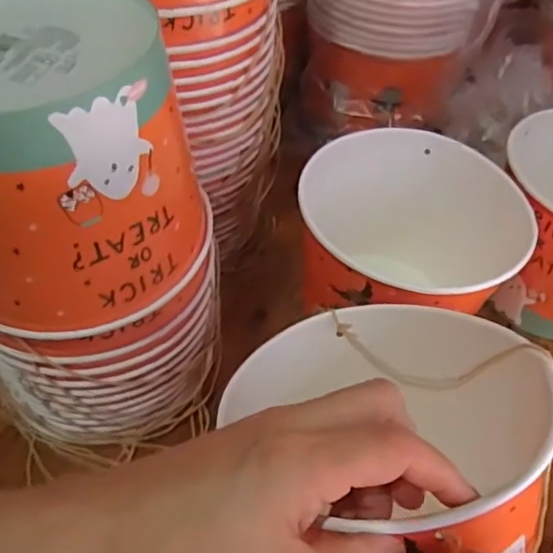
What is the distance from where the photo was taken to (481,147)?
639 millimetres

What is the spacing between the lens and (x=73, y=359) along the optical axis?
0.348 metres

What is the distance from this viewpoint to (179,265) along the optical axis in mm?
342

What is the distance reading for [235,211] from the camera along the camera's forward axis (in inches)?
19.82

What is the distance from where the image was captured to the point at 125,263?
12.01 inches

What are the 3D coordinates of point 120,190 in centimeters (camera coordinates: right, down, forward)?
(-7.5, -4.1, 27.8)

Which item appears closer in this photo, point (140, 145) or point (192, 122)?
point (140, 145)

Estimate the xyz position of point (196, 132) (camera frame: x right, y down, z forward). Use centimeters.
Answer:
(-5.9, -10.6, 42.6)

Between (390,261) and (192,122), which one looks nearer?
(192,122)

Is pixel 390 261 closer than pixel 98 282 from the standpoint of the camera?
No

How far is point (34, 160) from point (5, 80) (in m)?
0.047

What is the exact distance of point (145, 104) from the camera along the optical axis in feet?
0.881

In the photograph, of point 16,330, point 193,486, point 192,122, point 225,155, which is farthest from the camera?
point 225,155

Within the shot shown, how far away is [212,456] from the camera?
0.211 meters

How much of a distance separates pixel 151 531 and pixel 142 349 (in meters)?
0.176

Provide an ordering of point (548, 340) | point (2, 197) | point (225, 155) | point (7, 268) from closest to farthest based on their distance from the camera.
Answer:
point (2, 197)
point (7, 268)
point (225, 155)
point (548, 340)

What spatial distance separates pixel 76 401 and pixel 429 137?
1.092 feet

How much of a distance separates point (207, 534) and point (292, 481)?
3.4 cm

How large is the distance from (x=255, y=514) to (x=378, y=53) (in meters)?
0.468

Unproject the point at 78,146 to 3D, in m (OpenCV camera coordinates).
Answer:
(-0.086, -0.057, 0.250)

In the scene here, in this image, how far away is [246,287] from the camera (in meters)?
0.533

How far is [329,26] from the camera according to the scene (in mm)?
557

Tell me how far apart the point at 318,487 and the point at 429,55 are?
0.459 m
